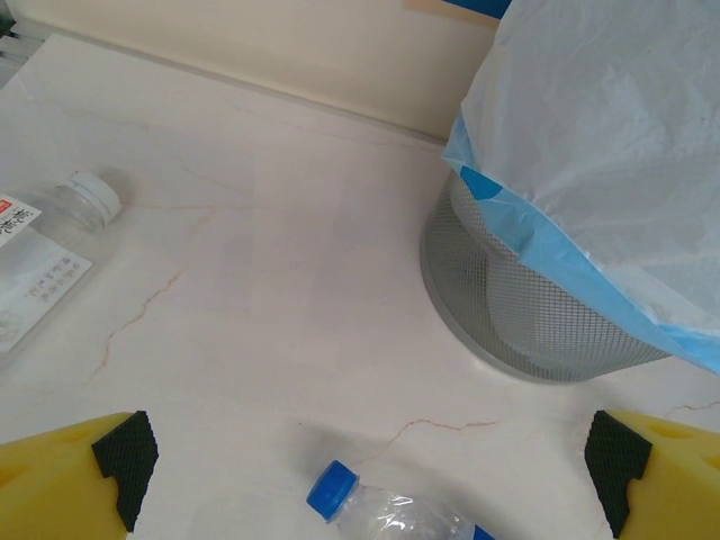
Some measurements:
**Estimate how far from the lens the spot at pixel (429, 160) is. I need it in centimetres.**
Around 46.1 centimetres.

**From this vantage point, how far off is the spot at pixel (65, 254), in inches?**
Around 13.0 inches.

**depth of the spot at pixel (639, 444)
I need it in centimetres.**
Around 7.7 centimetres.

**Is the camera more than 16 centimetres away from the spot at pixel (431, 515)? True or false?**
True.

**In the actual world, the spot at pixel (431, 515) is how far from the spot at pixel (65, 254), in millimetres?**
Around 325 millimetres.

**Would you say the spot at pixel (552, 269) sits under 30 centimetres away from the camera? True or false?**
True.

